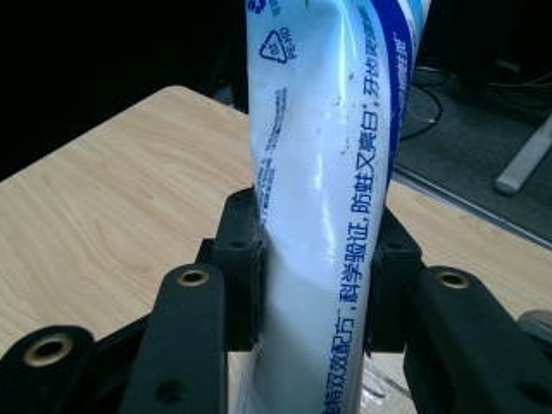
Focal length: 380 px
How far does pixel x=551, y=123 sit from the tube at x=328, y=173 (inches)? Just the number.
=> 63.2
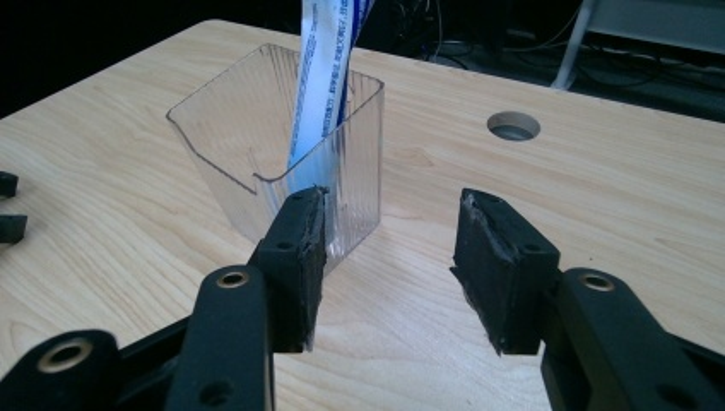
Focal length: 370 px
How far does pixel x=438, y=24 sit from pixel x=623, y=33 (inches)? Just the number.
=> 30.7
